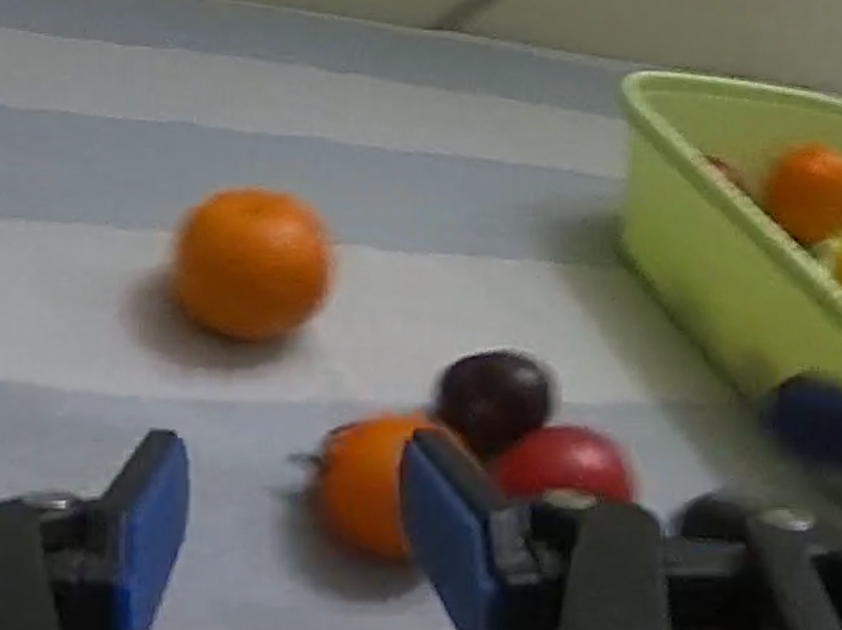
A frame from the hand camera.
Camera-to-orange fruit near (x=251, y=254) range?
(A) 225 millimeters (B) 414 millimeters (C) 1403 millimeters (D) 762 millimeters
(A)
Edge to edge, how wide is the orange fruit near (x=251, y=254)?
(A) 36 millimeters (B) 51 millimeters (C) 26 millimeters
(A)
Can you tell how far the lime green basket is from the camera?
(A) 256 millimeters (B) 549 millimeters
(A)
